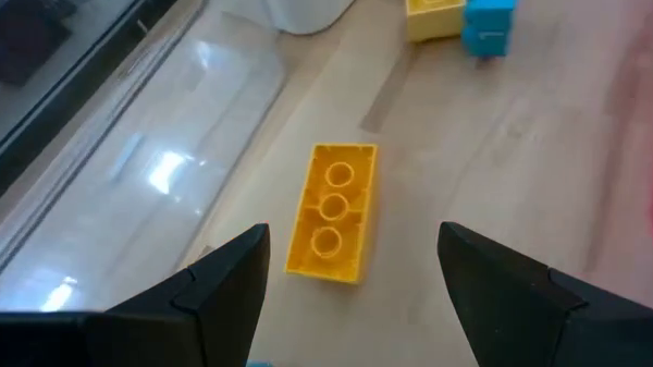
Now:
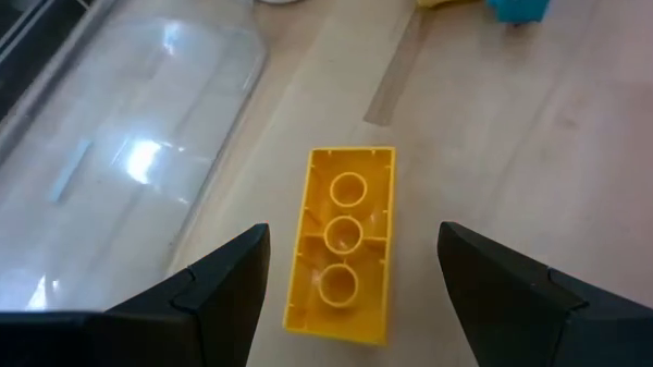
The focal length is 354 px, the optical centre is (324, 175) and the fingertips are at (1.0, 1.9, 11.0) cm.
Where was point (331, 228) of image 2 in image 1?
[324, 202]
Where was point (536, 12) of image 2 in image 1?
[497, 49]
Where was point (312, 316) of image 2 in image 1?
[306, 262]
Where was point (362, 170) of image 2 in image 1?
[351, 161]
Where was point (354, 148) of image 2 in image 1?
[346, 145]
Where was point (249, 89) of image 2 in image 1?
[270, 102]
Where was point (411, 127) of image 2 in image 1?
[397, 134]
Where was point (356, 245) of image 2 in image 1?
[342, 215]
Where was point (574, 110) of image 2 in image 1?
[523, 126]
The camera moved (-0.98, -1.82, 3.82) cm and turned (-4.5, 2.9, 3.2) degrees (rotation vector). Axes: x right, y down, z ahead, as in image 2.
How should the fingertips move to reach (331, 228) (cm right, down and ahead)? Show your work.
In image 1: (324, 202)
Lens distortion: small
With the camera's turn undone = (324, 202) rotated by (4.5, -2.9, -3.2) degrees = (307, 175)
Parallax in y = 175 - 228 = -53 px
Pixels from centre = 175 - 175 = 0 px
Depth = (focal length * move down - pixels from centre * move ahead) / parallax = (354 * (-1.82) - 0 * 3.82) / (-53) = (-644.28 - 0) / (-53) = -644.28 / (-53) = 12.2 cm
Right of the camera = (x - centre x) * depth / focal length = (331 - 324) * 12.2 / 354 = 0.2 cm
Down from the camera = (y - centre y) * depth / focal length = (228 - 175) * 12.2 / 354 = 1.8 cm
From the fingertips = (right, down, depth) - fingertips = (0.2, 1.8, 12.2) - (1.0, 1.9, 11.0) = (-0.8, -0.1, 1.2) cm
Would the fingertips close on that exact spot? maybe
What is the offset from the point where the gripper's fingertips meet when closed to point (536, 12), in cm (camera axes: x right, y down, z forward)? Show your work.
In image 1: (497, 49)
Lens distortion: small
With the camera's turn undone = (497, 49) rotated by (4.5, -2.9, -3.2) degrees = (472, 11)
Parallax in x = 472 - 536 = -64 px
Pixels from centre = 472 - 324 = 148 px
Depth = (focal length * move right - pixels from centre * move ahead) / parallax = (354 * (-0.98) - 148 * 3.82) / (-64) = (-346.92 - 565.36) / (-64) = -912.28 / (-64) = 14.3 cm
Right of the camera = (x - centre x) * depth / focal length = (536 - 324) * 14.3 / 354 = 8.6 cm
Down from the camera = (y - centre y) * depth / focal length = (12 - 175) * 14.3 / 354 = -6.6 cm
From the fingertips = (right, down, depth) - fingertips = (8.6, -6.6, 14.3) - (1.0, 1.9, 11.0) = (7.6, -8.5, 3.3) cm
Would the fingertips close on that exact spot? no
